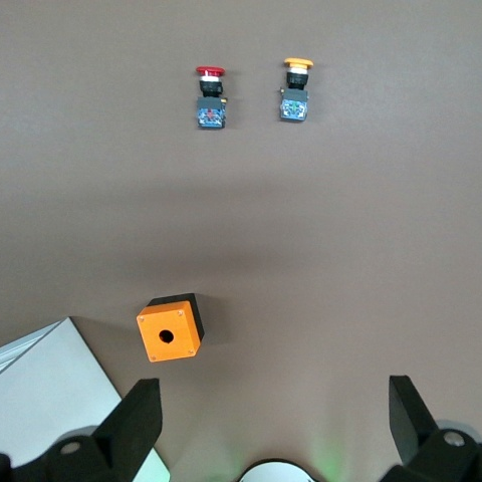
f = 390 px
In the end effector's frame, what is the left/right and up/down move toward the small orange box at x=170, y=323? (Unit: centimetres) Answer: Go 17.6 centimetres to the left and 10.5 centimetres down.
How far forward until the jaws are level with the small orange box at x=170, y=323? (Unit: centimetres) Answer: Estimated 39.4 centimetres.
